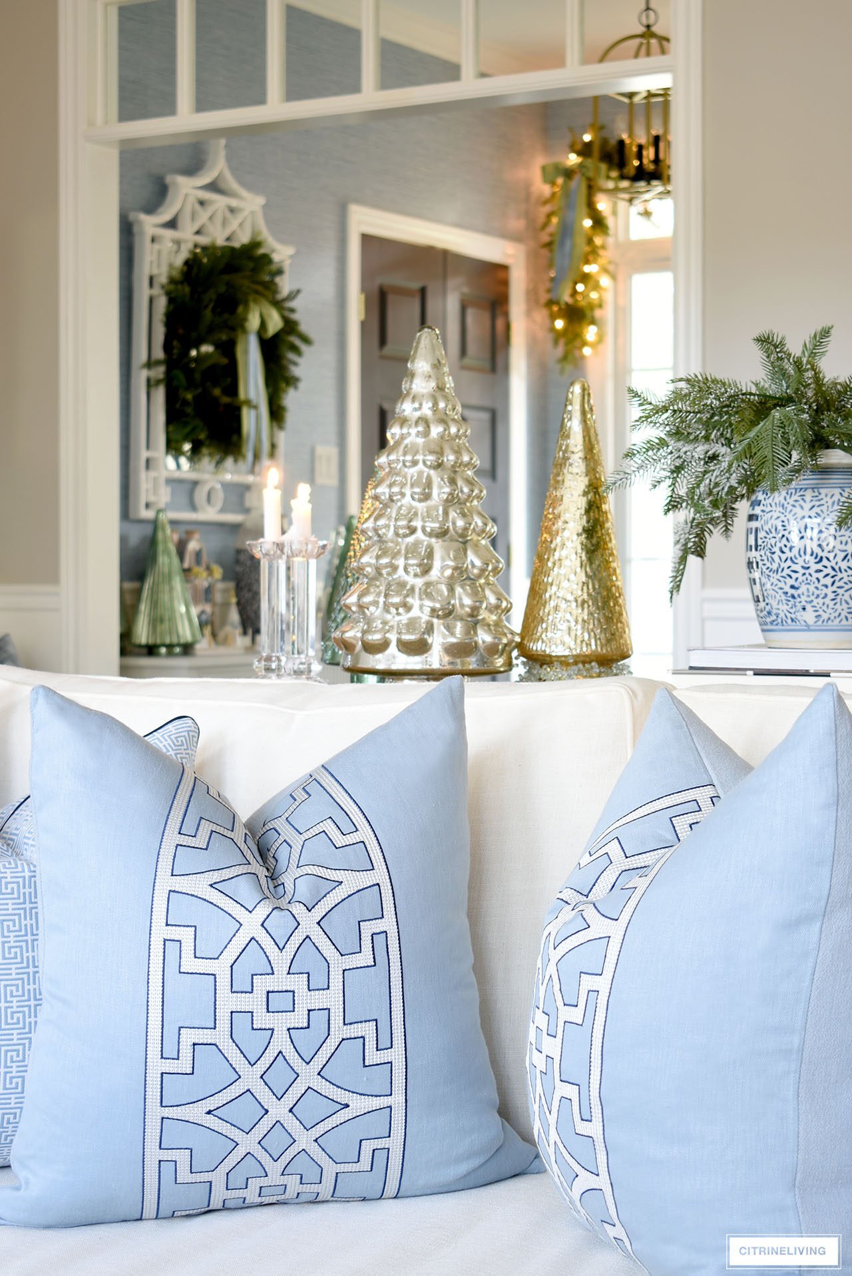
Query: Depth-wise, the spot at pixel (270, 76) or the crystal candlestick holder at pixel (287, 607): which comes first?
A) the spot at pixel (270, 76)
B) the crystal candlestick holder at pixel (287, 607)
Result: B
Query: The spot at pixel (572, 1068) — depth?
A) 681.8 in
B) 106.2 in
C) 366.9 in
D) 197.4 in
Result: B
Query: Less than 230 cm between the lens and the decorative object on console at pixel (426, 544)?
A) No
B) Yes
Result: A
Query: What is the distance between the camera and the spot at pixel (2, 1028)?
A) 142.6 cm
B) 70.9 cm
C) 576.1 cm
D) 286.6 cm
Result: D
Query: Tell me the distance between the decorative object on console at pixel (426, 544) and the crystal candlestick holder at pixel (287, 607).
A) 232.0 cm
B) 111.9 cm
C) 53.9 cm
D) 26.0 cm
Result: D
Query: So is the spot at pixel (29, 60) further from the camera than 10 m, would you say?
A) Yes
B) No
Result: B
